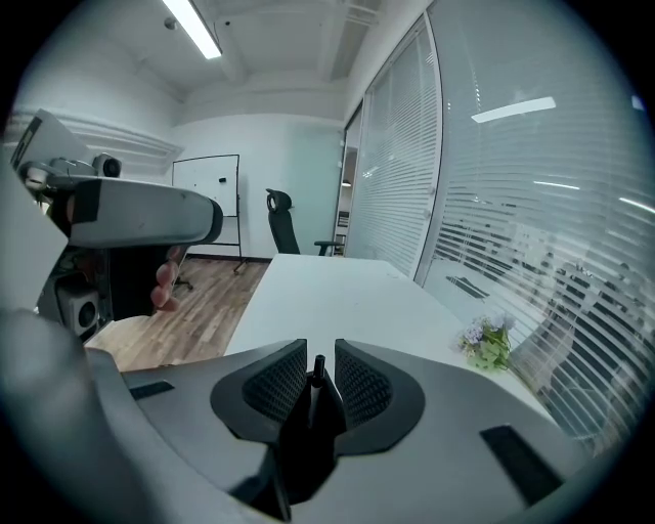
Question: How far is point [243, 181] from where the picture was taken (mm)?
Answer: 2116 mm

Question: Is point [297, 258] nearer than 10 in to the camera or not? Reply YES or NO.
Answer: NO

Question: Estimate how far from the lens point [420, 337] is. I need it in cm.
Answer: 29.8 cm

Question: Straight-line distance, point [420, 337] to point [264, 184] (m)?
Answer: 2.603 m

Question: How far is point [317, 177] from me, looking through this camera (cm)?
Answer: 220.6 cm

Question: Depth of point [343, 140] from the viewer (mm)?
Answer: 2023 mm

